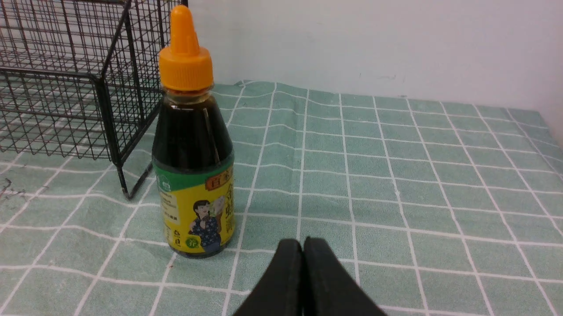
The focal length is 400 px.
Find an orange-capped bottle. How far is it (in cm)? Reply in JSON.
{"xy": [191, 145], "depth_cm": 25.5}
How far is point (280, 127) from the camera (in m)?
0.488
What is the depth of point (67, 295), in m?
0.278
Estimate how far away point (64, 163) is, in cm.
40.2
